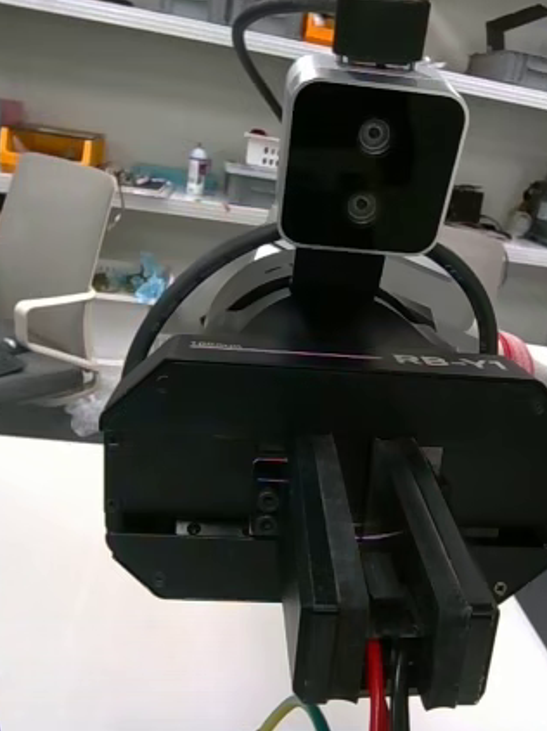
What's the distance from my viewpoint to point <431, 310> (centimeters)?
around 21.8 centimeters
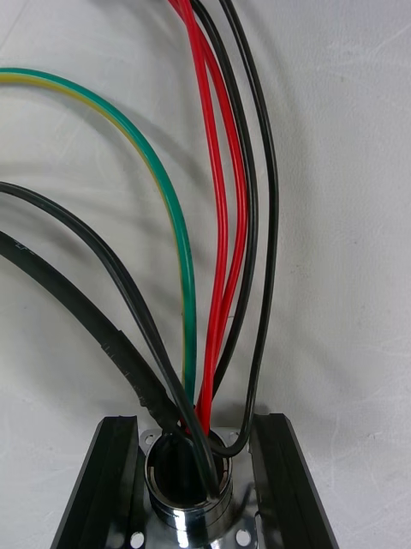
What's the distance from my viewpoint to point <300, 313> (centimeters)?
around 9.4 centimeters
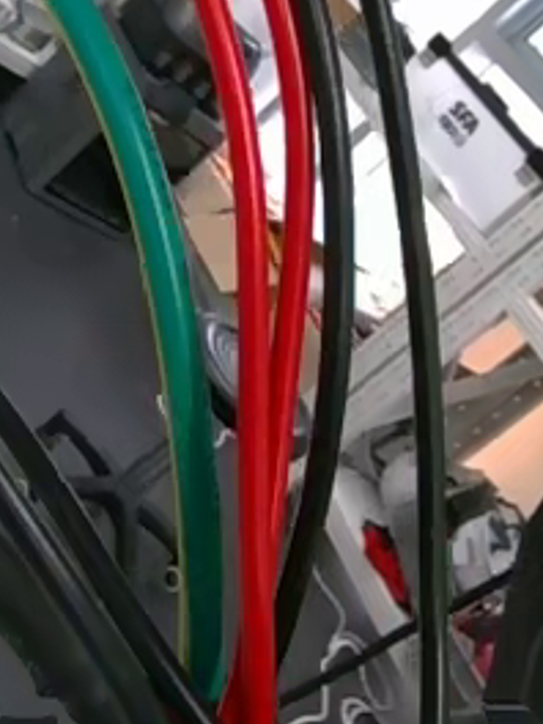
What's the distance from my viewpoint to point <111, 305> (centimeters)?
around 270.0 centimeters
